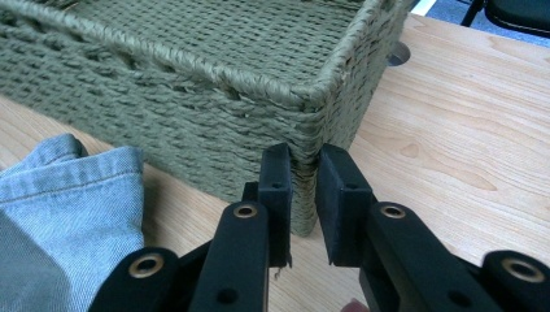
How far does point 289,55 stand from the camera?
10.91 inches

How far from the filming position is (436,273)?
0.168ft

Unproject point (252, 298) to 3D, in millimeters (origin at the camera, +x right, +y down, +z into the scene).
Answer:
(-4, 24, 47)

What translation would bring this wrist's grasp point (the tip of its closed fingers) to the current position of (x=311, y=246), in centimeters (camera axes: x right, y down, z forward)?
(1.4, 4.9, 5.9)

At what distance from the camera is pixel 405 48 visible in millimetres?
278

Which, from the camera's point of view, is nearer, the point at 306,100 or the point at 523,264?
the point at 523,264

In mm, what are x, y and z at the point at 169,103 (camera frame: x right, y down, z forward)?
(-49, -24, 130)

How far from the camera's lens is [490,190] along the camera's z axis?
187 mm

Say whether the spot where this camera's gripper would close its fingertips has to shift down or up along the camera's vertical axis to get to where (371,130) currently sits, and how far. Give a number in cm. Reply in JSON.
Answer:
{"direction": "up", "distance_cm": 2.6}

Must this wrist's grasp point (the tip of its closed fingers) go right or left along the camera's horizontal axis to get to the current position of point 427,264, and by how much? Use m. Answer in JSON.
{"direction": "right", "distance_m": 0.020}

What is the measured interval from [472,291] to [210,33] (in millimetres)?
321

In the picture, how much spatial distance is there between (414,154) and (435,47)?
0.464ft

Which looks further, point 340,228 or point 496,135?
point 496,135

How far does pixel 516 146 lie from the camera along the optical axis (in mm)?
207

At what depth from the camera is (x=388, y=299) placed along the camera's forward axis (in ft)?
0.214

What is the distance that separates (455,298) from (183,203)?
17.2cm

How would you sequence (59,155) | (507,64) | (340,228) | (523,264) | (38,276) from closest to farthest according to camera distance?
(523,264) → (340,228) → (38,276) → (59,155) → (507,64)

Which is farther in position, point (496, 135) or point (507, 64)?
point (507, 64)

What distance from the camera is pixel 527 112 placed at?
226mm

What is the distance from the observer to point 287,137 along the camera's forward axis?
97mm

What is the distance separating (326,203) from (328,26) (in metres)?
0.260

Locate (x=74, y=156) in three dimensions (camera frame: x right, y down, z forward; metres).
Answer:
(-0.131, 0.001, 0.184)

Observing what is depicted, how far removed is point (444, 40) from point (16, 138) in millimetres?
405

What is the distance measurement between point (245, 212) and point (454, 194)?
0.171 m

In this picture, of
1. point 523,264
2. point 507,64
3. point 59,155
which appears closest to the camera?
point 523,264

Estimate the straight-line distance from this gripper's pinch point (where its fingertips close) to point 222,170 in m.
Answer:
0.064

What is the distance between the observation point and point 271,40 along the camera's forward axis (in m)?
0.294
